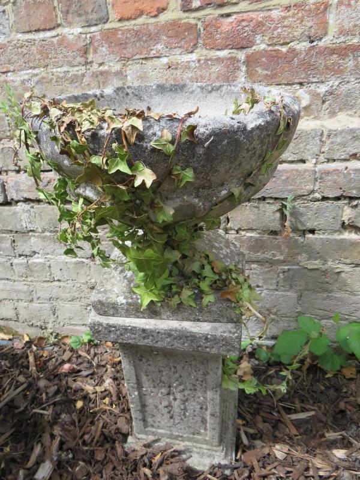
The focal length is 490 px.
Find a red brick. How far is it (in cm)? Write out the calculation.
Pixel: (186, 71)
Opposite edges: (127, 74), (240, 69)
Size in the image = √((240 − 127)² + (74 − 69)²) = 113 px
Actual size ≈ 22.6 cm
Depth = focal length × actual size / size in the image = 490 × 22.6 / 113 = 98.0 cm
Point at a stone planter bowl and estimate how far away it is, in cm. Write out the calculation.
Pixel: (211, 152)
Opposite edges: (40, 134), (287, 146)
Size in the image = √((287 − 40)² + (146 − 134)²) = 247 px
Actual size ≈ 32.8 cm
Depth = focal length × actual size / size in the image = 490 × 32.8 / 247 = 65.1 cm
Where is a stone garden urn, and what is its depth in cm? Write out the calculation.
Pixel: (184, 332)
Opposite edges: (172, 443), (196, 86)
Size in the image = √((196 − 172)² + (443 − 86)²) = 358 px
Actual size ≈ 58.5 cm
Depth = focal length × actual size / size in the image = 490 × 58.5 / 358 = 80.1 cm
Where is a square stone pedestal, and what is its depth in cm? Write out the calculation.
Pixel: (174, 365)
Opposite edges: (120, 266), (217, 462)
Size in the image = √((217 − 120)² + (462 − 266)²) = 219 px
Actual size ≈ 38.9 cm
Depth = focal length × actual size / size in the image = 490 × 38.9 / 219 = 87.0 cm
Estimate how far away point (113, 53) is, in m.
0.987
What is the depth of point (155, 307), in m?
0.791
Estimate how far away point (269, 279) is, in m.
1.107
